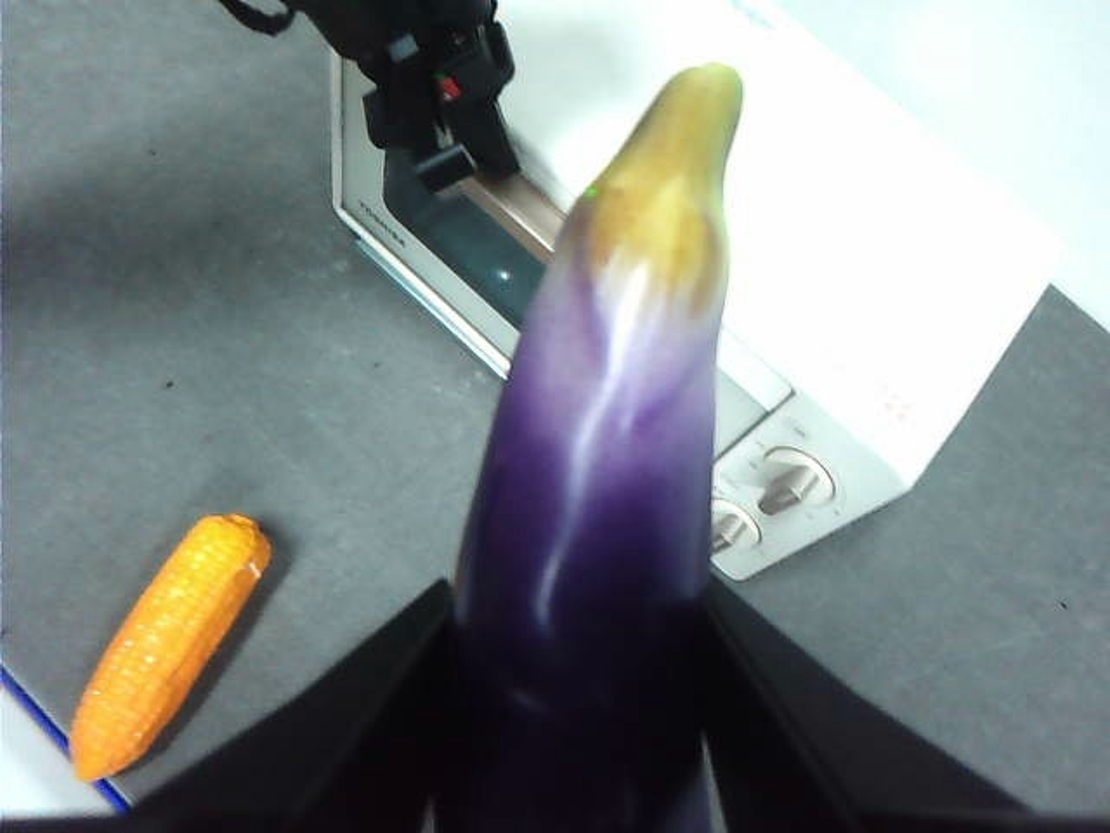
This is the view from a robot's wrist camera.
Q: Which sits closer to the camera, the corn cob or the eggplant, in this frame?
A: The eggplant is closest.
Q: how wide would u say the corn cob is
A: It's about 4.5 cm across.
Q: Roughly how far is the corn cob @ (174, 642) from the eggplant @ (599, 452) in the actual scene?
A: 37.3 cm
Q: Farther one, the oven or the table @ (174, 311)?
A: The table is further away.
